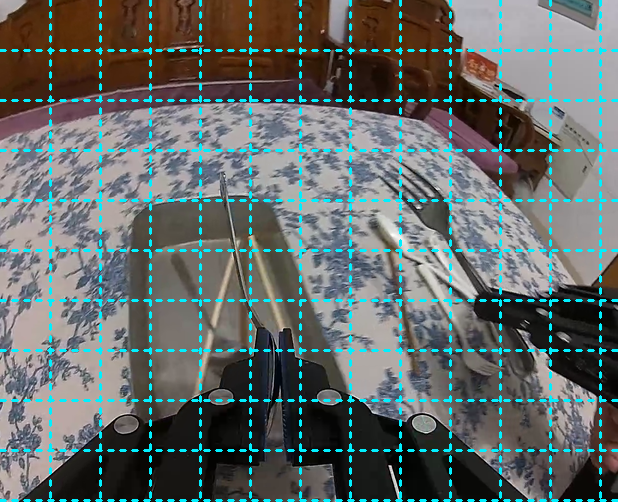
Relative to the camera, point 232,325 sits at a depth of 235 millimeters.
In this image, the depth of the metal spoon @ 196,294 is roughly 247 millimeters.
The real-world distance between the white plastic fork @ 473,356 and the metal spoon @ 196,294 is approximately 272 millimeters.
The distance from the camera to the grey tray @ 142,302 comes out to 214 millimeters.
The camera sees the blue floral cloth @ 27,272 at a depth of 212 millimeters.
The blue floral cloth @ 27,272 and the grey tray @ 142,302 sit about 155 millimeters from each other.
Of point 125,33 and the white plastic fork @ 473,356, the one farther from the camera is point 125,33.
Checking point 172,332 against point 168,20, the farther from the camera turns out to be point 168,20.
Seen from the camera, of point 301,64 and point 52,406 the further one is point 301,64.
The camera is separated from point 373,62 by 799 millimeters.
